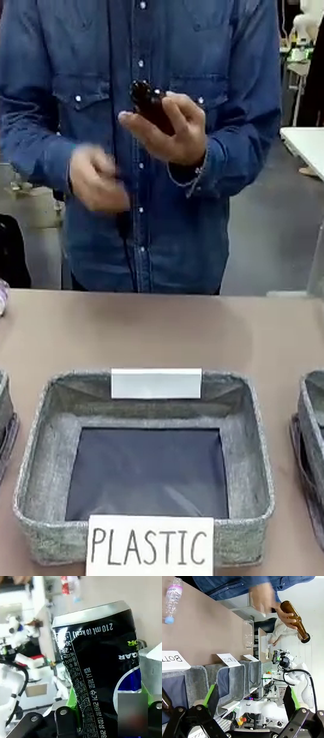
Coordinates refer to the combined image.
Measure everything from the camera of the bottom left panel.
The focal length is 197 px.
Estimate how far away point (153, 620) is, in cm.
46.6
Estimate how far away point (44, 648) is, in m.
2.457
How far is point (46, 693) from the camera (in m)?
2.801
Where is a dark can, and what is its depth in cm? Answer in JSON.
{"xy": [98, 670], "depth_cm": 11.2}
